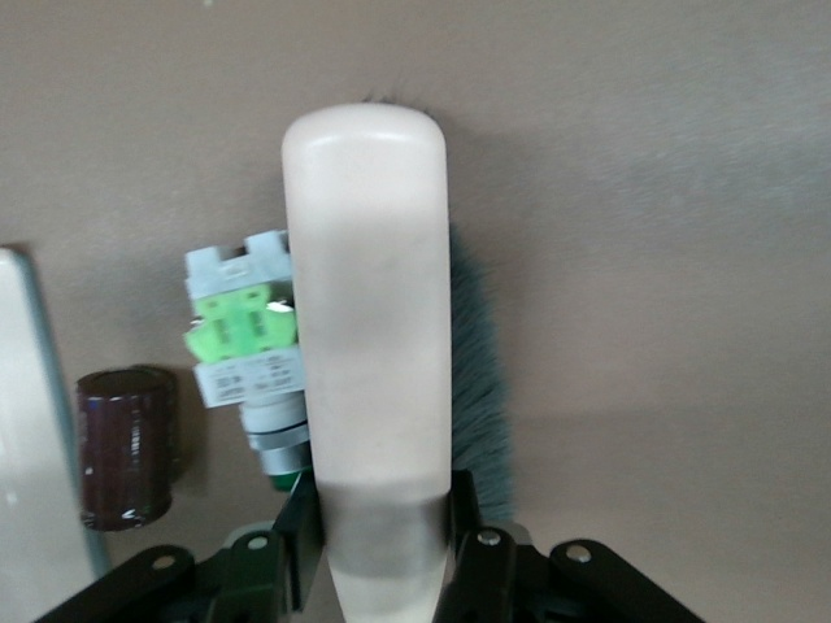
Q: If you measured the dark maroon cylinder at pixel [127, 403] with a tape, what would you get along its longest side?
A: about 5.4cm
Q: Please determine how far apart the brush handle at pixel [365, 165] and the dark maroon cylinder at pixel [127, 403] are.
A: about 11.6cm
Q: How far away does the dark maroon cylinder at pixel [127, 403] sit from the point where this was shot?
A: about 16.3cm
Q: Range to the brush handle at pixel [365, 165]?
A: about 11.3cm
